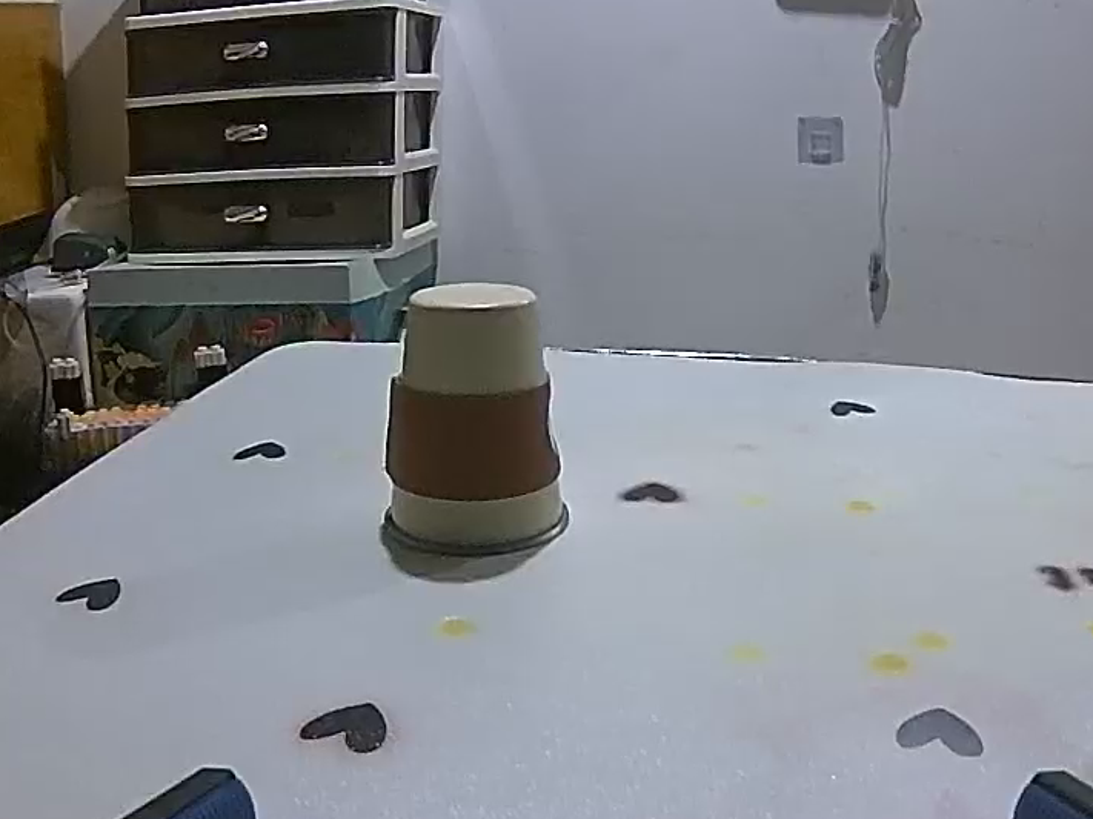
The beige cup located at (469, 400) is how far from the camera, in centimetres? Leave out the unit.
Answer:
46.3
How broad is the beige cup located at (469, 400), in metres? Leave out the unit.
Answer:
0.067
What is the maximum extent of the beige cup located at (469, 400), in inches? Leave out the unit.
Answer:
4.4
